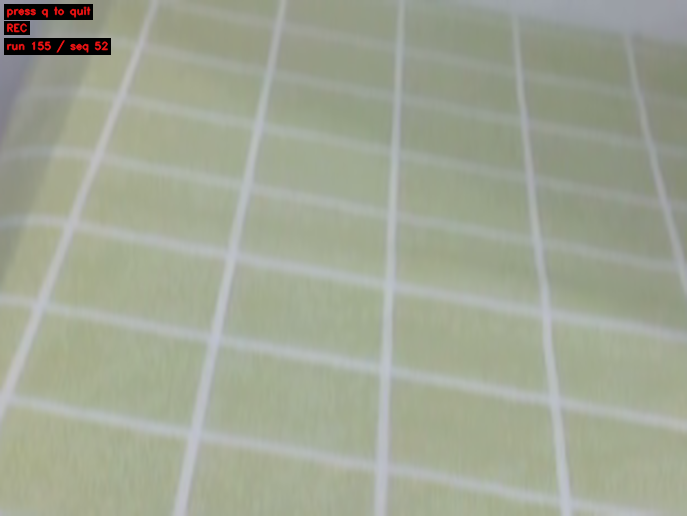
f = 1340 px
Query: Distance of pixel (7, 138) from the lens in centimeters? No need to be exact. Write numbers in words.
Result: Forty-five centimetres
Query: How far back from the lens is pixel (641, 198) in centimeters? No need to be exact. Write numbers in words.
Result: Fifty centimetres
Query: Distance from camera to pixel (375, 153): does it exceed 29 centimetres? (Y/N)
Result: Y
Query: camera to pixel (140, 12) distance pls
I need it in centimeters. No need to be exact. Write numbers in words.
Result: Fifty-four centimetres
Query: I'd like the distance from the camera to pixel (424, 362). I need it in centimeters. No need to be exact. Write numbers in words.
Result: Thirty-nine centimetres
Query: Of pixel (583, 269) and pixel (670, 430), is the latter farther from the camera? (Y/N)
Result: N
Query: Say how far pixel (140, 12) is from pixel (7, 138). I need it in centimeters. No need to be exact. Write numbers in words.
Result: Eleven centimetres
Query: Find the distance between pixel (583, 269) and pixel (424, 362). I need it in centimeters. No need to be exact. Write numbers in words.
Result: Nine centimetres
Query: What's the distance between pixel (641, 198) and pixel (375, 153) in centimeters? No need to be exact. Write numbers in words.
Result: Ten centimetres
